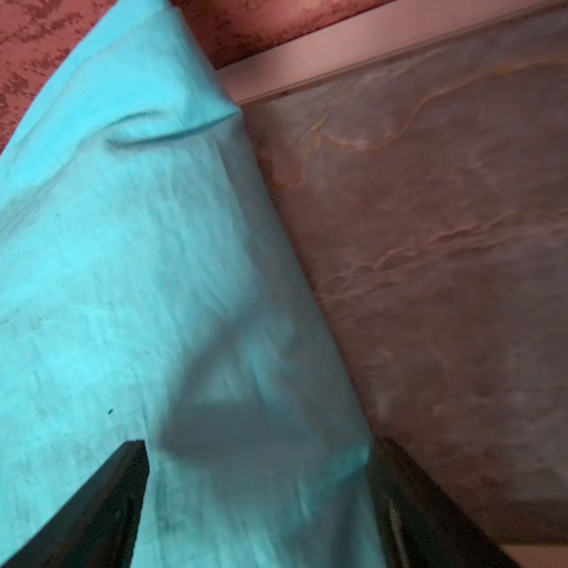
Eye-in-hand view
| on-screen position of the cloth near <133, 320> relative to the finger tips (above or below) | Above |
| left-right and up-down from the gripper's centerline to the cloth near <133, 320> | Left 40mm, up 30mm |
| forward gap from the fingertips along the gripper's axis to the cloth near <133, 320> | 26mm |
